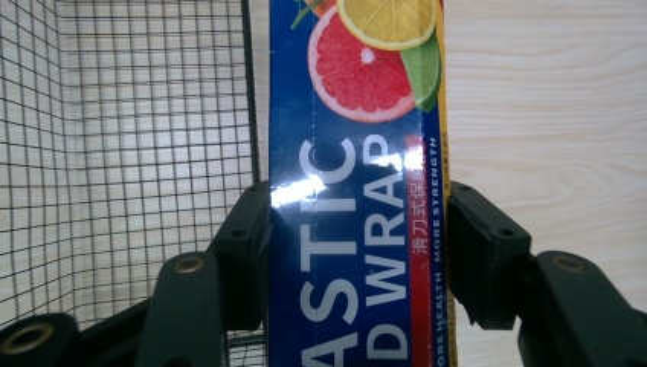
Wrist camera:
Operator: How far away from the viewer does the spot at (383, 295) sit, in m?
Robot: I'd say 0.080 m.
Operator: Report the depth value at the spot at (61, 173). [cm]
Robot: Maybe 25.2 cm.
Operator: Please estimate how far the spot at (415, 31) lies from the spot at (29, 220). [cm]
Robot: The distance is about 30.2 cm.
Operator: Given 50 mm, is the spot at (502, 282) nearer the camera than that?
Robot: no
